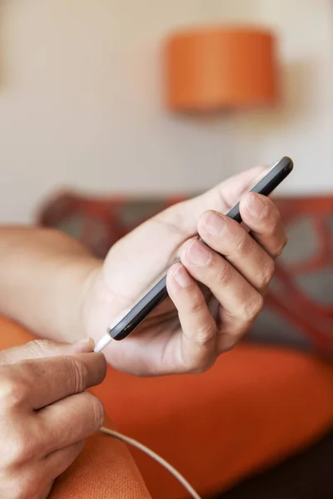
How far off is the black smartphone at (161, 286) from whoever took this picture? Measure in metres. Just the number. 0.505
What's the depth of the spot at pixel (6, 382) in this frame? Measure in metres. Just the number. 0.414
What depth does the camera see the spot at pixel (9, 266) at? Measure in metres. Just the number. 0.641
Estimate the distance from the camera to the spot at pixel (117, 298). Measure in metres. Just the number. 0.571
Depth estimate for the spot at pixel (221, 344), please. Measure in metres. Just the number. 0.565
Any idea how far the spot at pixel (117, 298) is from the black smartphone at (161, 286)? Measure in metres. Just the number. 0.071
